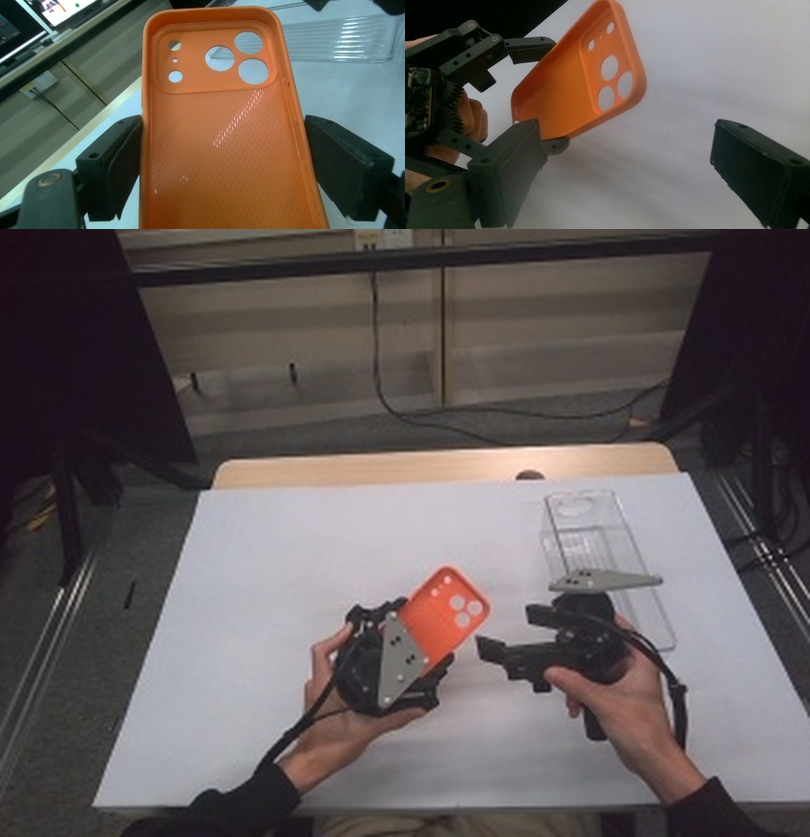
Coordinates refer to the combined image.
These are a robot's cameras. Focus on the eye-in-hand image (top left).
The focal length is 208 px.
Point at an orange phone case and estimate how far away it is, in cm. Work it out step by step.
Pixel: (224, 143)
Edge pixels: (142, 117), (302, 117)
Apparent size = 302 − 142 = 160 px
Real size ≈ 6.7 cm
Depth = focal length × real size / apparent size = 208 × 6.7 / 160 = 8.7 cm
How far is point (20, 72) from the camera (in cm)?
108.2
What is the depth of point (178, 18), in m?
0.102
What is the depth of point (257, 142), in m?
0.088
